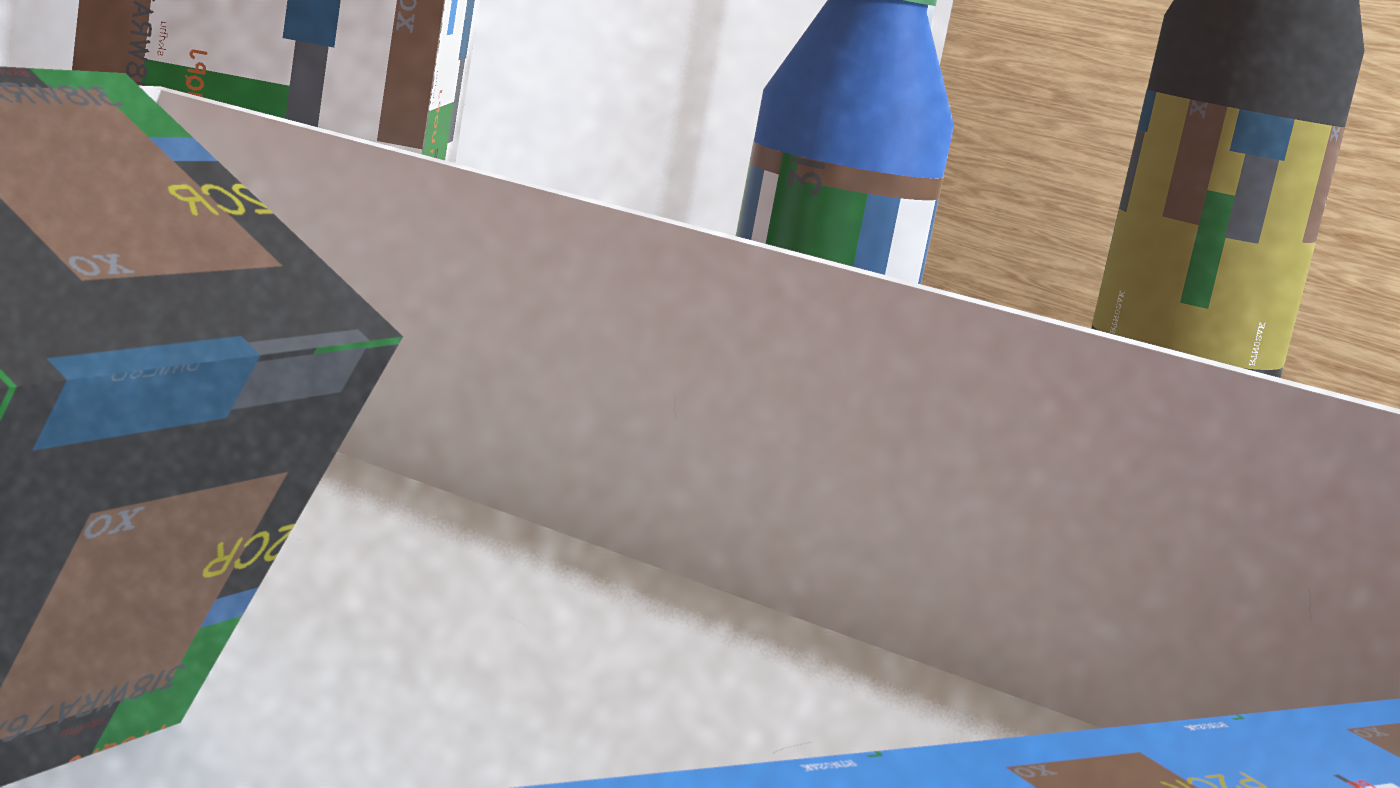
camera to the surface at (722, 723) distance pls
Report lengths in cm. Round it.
About 32 cm from the camera.

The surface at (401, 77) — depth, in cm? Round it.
Looks like 49 cm.

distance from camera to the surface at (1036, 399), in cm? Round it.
35 cm or so.

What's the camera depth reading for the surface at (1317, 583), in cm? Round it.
Estimated at 33 cm.

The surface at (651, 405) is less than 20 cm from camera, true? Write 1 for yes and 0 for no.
0

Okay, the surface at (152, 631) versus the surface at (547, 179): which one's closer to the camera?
The surface at (152, 631), I think.

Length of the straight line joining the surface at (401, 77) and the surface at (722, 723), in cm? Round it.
About 23 cm, straight-line.

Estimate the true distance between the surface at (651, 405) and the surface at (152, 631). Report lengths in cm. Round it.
About 15 cm apart.

